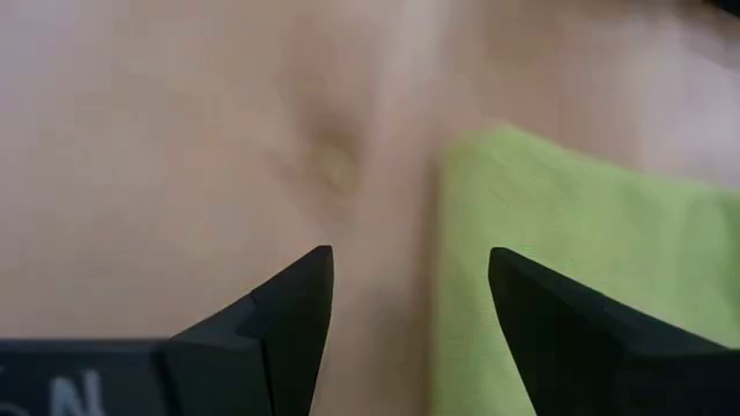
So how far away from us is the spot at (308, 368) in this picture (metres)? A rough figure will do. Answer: 0.09 m.
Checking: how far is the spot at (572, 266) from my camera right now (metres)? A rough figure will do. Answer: 0.16 m.
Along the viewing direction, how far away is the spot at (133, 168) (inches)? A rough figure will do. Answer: 5 in.
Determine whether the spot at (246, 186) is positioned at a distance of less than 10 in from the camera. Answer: Yes.
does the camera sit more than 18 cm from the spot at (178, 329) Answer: No.
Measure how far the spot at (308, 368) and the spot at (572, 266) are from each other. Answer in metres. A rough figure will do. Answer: 0.13 m.
